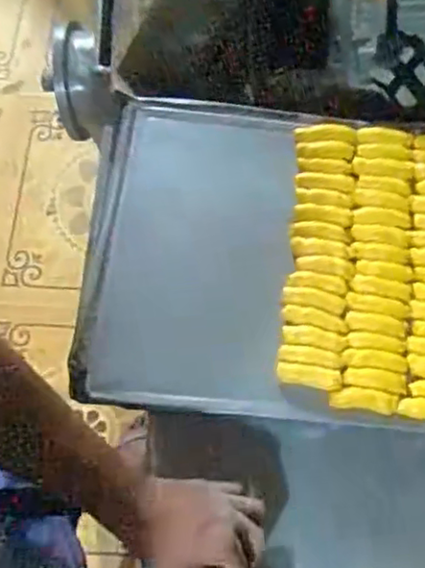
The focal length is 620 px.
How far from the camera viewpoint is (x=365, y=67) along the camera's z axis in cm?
77.6

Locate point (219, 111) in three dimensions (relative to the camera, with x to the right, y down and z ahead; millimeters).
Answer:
(10, -201, 716)

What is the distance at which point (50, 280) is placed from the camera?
1.525 m

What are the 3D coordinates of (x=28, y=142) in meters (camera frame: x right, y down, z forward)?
(-0.472, -0.369, 1.654)

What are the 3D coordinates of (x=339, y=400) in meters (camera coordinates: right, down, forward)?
(0.126, 0.113, 0.604)

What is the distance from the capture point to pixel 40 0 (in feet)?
5.858

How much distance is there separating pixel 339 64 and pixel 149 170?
300 millimetres

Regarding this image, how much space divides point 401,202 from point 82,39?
0.569 meters

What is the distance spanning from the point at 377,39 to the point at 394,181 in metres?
0.204

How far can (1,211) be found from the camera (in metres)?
1.602

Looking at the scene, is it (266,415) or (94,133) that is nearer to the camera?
(266,415)

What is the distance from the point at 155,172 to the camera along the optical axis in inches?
27.32

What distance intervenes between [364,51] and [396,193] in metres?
0.220

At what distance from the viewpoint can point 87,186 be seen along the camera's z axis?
158.9cm

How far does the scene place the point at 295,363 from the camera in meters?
0.613

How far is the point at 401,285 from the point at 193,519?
12.13 inches

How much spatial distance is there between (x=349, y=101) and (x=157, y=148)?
0.297m

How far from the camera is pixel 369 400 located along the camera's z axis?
603 millimetres

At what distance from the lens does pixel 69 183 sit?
158.9 centimetres

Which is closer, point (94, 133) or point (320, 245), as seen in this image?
point (320, 245)
